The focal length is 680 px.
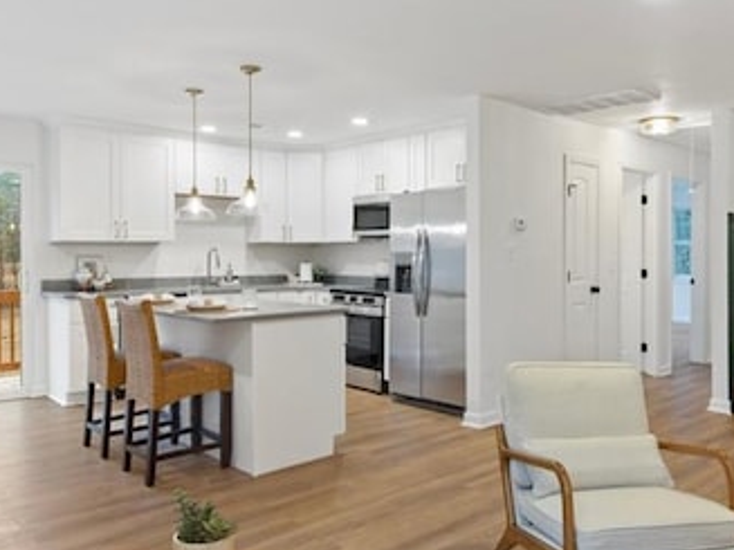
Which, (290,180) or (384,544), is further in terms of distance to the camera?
(290,180)

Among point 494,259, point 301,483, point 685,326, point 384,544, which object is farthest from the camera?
point 685,326

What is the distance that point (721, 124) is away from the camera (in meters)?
5.58

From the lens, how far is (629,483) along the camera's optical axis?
2.74 m

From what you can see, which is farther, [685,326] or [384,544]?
[685,326]

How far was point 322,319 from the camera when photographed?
4501 mm

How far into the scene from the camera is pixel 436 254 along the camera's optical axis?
583 centimetres

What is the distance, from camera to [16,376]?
665 cm

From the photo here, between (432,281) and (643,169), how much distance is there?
110 inches

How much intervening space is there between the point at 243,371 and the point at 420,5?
2389 mm

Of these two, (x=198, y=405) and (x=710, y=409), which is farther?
(x=710, y=409)

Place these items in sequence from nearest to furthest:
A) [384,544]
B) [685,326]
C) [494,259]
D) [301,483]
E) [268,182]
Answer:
[384,544] → [301,483] → [494,259] → [268,182] → [685,326]

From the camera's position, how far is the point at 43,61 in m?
4.36

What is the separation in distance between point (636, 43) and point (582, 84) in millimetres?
934

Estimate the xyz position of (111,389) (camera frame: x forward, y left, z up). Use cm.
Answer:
(450, 164, -73)

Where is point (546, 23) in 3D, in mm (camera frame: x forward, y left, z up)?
(3503, -961, 1342)

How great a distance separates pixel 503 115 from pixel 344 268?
321 cm

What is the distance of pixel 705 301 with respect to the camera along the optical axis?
25.2 ft

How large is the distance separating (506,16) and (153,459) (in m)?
3.13

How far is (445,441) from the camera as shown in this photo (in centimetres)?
487

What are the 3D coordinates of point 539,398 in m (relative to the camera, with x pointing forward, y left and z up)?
(2.86, -0.74, -0.52)

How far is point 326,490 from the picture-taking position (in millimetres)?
3885

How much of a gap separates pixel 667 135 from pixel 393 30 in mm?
4564
